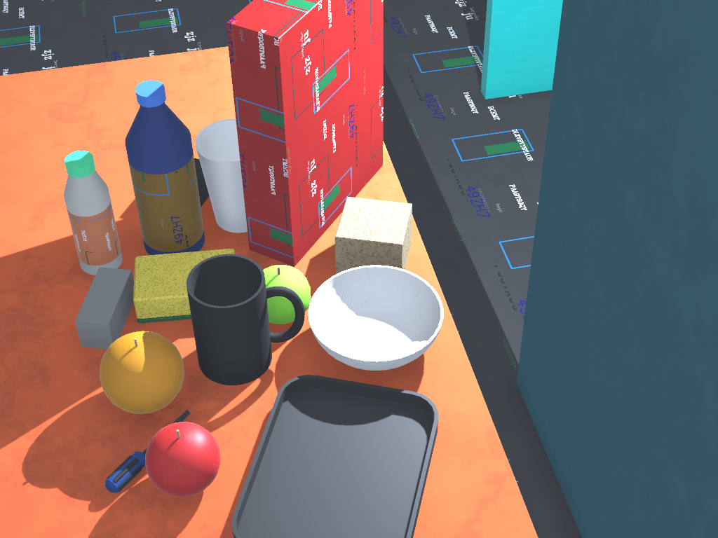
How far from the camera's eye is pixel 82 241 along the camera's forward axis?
1.278 metres

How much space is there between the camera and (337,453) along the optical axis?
1122 mm

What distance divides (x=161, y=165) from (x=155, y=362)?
22.8 centimetres

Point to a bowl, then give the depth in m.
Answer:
[376,316], 1.253 m

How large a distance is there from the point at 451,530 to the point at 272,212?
409 millimetres

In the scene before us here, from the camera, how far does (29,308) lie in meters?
1.274

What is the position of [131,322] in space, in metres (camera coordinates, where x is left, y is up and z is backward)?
(0.244, -0.058, -1.257)

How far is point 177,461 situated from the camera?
1050 mm

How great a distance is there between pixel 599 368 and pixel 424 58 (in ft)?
5.031

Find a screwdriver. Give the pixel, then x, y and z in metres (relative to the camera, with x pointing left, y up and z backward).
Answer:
[130, 467], at (0.213, -0.186, -1.096)

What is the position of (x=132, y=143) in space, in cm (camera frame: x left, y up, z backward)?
(23.7, 13.2, -123.0)

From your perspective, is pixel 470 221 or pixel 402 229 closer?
pixel 402 229

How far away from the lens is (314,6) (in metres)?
1.154

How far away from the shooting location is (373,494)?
3.565 ft

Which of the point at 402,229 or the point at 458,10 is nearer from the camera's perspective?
the point at 402,229

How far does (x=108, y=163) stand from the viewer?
145.8 cm

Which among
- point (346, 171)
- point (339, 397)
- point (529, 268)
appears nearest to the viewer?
point (339, 397)

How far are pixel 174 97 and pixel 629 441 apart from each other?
0.833 meters

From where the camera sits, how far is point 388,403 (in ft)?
3.828
